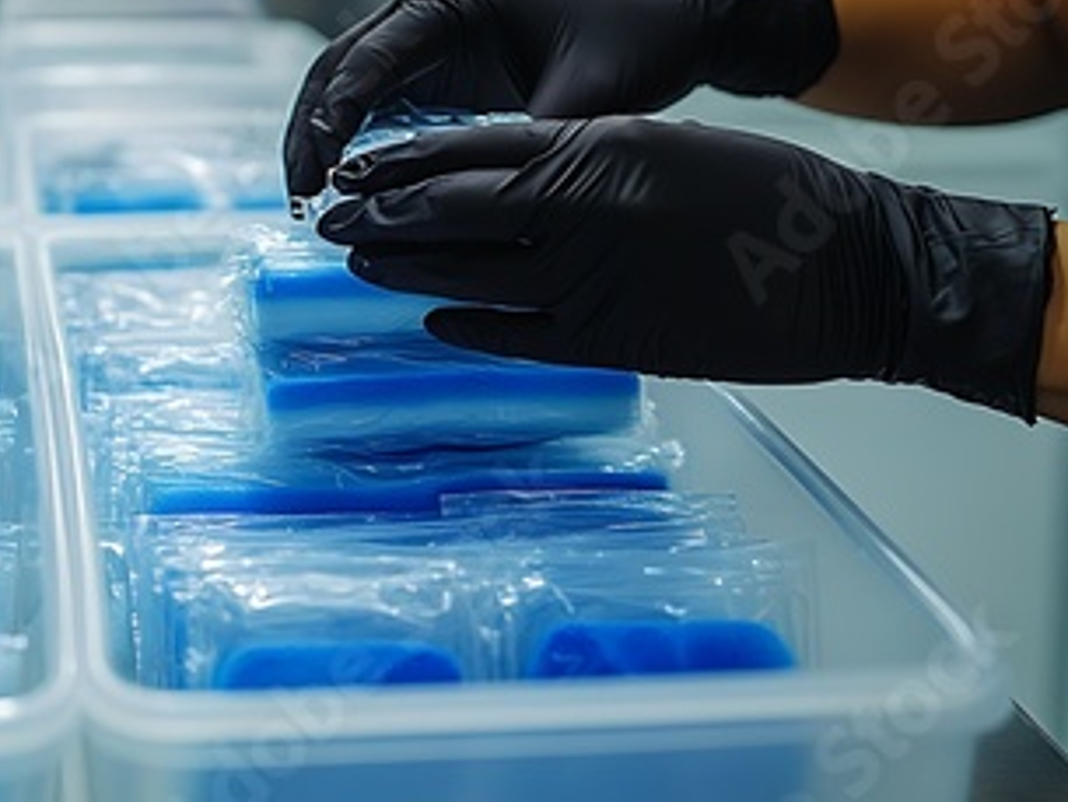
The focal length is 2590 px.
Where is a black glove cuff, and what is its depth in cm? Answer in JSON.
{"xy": [975, 295], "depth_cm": 81.2}
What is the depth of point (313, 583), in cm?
71.5
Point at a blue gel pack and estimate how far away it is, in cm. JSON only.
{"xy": [376, 492], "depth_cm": 77.8}
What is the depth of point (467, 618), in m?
0.711
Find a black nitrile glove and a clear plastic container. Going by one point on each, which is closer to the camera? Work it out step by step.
Black nitrile glove: pixel (698, 253), depth ≈ 78.2 cm
Clear plastic container: pixel (155, 162), depth ≈ 120.8 cm
Depths: 78.2 < 120.8
Closer to the camera: black nitrile glove
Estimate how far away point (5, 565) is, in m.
0.746
